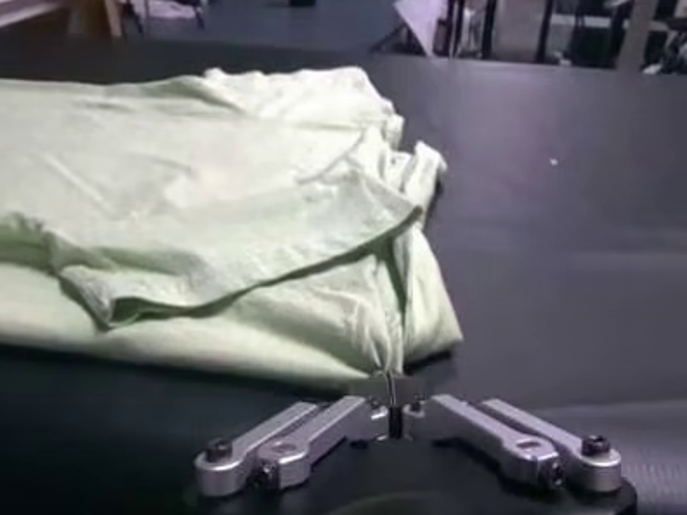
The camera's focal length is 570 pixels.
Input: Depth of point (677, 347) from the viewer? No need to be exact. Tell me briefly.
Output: From where the picture was taken, point (677, 347) is about 26 centimetres away.
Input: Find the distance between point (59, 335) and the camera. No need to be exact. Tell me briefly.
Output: In camera coordinates, point (59, 335) has a depth of 25 centimetres.
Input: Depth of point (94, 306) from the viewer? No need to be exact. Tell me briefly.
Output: Looking through the camera, point (94, 306) is about 26 centimetres away.
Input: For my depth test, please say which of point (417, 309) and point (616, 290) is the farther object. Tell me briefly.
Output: Between point (417, 309) and point (616, 290), the more distant from the lens is point (616, 290).
